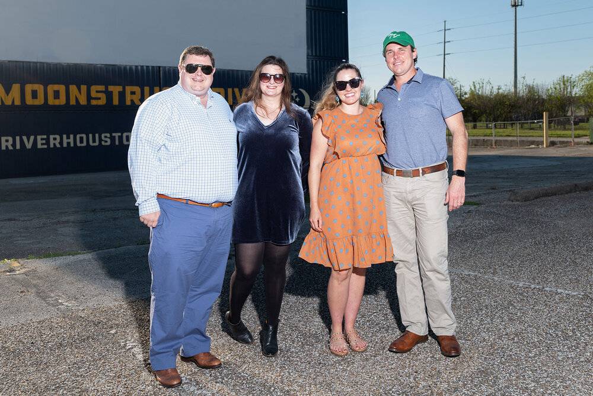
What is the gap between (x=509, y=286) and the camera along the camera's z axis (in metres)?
4.99

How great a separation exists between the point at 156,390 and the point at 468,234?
17.0 feet

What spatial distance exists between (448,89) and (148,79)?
64.5 feet

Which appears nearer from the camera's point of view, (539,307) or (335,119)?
(335,119)

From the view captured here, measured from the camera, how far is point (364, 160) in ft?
11.3

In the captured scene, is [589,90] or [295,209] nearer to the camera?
[295,209]

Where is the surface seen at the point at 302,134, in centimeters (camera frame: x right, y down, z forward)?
(3, -39, 353)

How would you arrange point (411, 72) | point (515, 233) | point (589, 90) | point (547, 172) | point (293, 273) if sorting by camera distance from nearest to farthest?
point (411, 72) < point (293, 273) < point (515, 233) < point (547, 172) < point (589, 90)

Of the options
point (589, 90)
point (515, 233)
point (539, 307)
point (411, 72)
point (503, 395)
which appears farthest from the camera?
point (589, 90)

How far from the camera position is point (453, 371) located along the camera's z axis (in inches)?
130

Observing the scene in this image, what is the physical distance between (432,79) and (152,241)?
6.34ft

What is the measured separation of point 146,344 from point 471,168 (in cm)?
1638

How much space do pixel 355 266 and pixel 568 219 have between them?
5764 millimetres

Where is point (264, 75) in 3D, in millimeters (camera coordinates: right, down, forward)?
(-191, -722, 3395)

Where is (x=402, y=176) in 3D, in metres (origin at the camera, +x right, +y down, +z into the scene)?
(0.65, -0.14, 3.55)

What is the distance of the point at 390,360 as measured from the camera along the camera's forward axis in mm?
3480

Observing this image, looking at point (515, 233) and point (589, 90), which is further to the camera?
point (589, 90)

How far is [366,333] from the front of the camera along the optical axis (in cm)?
395

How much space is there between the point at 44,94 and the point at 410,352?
19.3 meters

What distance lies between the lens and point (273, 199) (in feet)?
11.2

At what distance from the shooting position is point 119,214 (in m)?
10.1

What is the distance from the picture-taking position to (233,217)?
3.45 m

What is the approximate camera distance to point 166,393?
3.08 metres
